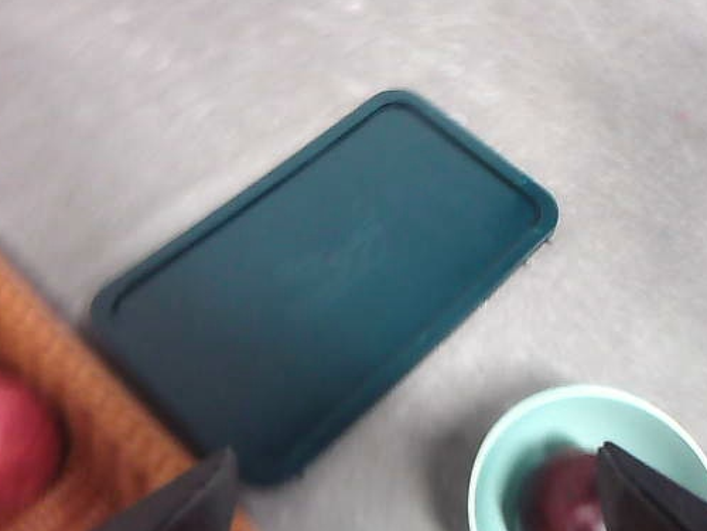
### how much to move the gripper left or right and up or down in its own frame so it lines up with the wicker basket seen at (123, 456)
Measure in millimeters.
left: 133, then down: 92

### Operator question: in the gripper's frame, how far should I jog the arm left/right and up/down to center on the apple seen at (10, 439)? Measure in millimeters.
left: 176, then down: 78

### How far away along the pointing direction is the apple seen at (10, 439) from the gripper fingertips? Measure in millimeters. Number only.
134

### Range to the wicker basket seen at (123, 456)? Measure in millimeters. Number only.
289

